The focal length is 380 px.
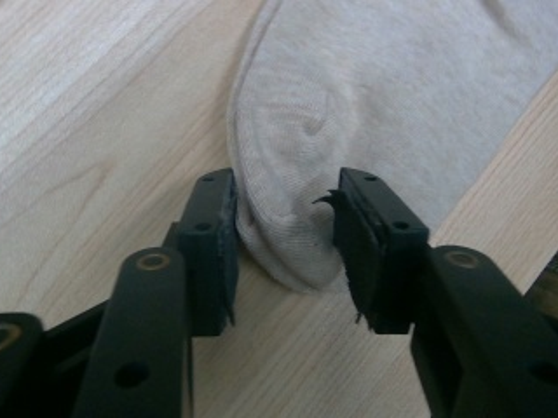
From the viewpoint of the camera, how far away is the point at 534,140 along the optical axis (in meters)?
0.13

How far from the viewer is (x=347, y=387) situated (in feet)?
0.38

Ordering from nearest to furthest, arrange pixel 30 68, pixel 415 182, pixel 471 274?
pixel 471 274, pixel 30 68, pixel 415 182

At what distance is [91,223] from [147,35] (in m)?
0.06

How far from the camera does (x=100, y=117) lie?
102 millimetres

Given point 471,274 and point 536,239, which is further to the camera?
point 536,239

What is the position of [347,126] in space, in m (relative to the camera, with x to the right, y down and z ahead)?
(0.019, -0.023, 0.105)

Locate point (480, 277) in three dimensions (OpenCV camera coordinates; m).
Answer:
(0.035, 0.012, 0.067)

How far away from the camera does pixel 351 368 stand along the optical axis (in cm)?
11.7

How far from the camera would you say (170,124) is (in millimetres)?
106

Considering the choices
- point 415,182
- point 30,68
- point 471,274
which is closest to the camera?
point 471,274

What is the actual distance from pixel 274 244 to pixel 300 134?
3.0 centimetres

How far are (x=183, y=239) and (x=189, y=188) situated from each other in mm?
37

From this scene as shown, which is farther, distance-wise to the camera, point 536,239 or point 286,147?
point 536,239

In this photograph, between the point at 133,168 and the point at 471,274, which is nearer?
the point at 471,274

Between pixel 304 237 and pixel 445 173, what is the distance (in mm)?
56

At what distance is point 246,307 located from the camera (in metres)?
0.11

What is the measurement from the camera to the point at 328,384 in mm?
115

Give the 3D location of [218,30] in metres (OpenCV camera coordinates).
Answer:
(-0.018, -0.052, 0.109)

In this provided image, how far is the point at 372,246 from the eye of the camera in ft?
0.25

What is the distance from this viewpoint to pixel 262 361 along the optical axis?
0.11 meters

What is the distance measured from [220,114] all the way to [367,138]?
0.04 m

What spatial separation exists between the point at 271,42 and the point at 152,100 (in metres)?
0.04
